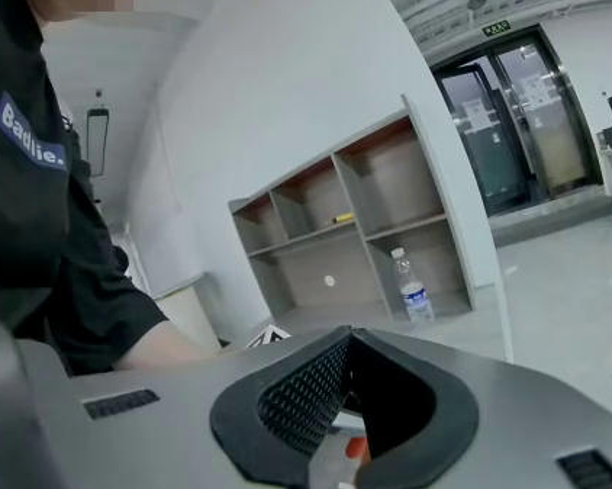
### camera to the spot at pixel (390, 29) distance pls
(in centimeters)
45.4

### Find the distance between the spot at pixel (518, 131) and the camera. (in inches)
64.4

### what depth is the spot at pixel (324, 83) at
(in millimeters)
651

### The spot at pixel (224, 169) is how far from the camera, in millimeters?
1146

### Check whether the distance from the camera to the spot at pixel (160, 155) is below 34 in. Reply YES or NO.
NO

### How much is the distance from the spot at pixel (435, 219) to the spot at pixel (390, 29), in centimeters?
60.6

